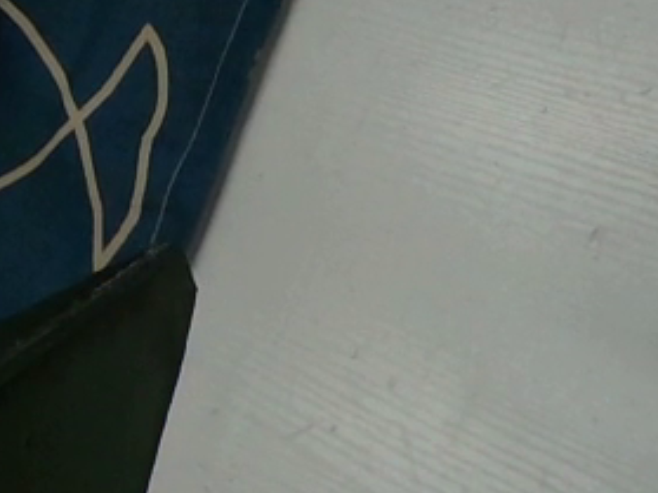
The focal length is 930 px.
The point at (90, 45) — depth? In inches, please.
15.4 in
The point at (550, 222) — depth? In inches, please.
11.9 in
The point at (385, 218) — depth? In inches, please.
13.0 in
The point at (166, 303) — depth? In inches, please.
5.7 in
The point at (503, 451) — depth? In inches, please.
12.0 in
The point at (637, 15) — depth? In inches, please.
11.6 in
